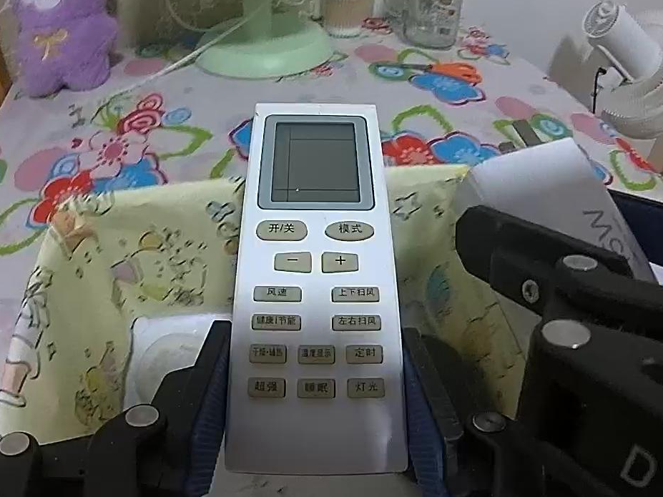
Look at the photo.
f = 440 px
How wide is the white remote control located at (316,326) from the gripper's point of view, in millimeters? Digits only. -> 43
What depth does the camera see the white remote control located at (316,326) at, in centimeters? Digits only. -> 11.0
